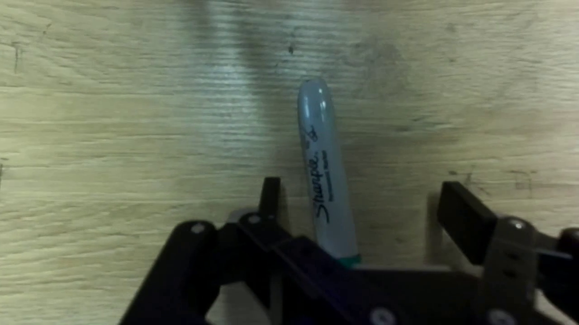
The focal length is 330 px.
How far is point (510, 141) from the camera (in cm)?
17.8
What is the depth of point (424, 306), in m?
0.082
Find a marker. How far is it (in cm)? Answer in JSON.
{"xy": [323, 167], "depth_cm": 15.8}
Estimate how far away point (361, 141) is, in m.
0.176
